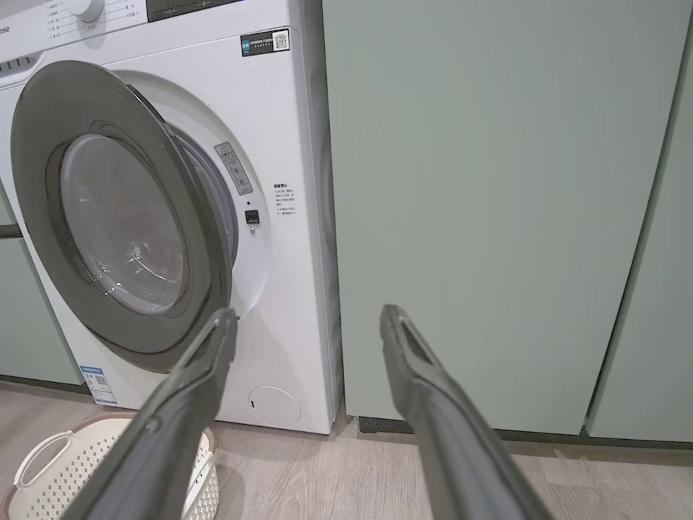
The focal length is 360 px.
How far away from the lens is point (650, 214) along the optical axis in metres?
0.518

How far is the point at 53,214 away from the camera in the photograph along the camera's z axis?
600 mm

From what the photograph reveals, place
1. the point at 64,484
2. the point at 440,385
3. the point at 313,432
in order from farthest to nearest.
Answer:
the point at 313,432 → the point at 64,484 → the point at 440,385

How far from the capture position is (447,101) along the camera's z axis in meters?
0.481

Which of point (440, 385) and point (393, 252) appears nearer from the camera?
point (440, 385)

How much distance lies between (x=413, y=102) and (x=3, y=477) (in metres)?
1.113

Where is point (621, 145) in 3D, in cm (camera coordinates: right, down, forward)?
(35.4, -14.8, 48.5)

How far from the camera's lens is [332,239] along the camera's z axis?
2.005ft

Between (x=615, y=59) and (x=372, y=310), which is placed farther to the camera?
(x=372, y=310)

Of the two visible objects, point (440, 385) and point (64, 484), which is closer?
point (440, 385)

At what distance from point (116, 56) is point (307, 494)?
31.93 inches

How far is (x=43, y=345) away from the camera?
77.7 cm

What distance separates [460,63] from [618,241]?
33.3 centimetres

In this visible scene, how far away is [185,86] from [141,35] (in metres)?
0.094

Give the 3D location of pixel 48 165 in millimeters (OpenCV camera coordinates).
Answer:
(-529, -168, 559)

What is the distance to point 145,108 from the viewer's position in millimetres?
409

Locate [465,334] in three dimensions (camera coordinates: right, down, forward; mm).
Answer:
(197, 126, 613)

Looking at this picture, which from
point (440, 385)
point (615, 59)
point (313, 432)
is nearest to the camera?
point (440, 385)

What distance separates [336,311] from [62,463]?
1.863 ft

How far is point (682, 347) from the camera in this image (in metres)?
0.582

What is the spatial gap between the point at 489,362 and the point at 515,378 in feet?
0.182

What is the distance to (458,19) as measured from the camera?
44.5 centimetres

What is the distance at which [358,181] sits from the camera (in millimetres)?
531
